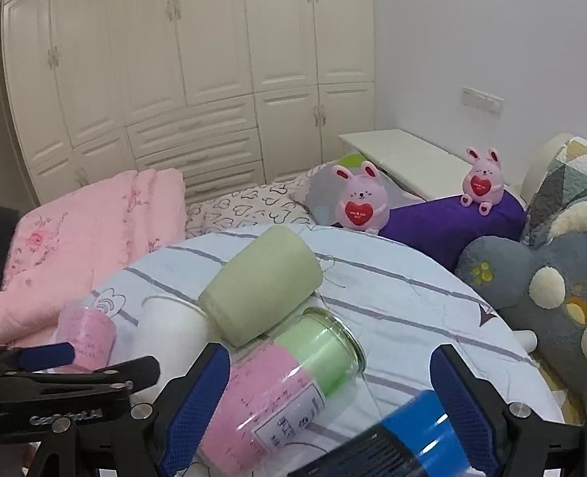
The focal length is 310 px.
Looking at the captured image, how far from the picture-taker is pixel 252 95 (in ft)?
5.656

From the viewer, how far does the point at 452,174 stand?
44.53 inches

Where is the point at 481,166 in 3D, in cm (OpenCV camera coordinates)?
(46.8, -19.6, 67.1)

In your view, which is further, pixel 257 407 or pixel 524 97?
pixel 524 97

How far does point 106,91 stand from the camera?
144.9 cm

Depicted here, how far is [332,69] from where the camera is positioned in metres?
1.742

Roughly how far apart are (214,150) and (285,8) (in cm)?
98.0

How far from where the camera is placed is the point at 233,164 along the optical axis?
1915 millimetres

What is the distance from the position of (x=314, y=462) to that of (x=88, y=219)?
1167mm

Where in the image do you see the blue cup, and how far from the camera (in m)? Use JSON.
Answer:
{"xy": [377, 464], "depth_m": 0.127}

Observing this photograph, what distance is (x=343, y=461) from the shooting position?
5.31 inches

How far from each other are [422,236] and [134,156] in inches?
68.00

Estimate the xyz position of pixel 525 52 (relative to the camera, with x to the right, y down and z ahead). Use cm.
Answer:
(79.1, -70.6, 72.6)

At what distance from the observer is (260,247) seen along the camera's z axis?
28.7 centimetres

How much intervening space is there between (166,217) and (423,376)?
104.6cm

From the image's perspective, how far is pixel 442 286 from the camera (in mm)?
309

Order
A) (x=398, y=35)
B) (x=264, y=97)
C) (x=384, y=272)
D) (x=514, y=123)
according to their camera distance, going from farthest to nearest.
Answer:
(x=264, y=97)
(x=398, y=35)
(x=514, y=123)
(x=384, y=272)

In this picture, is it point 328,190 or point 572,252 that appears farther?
point 328,190
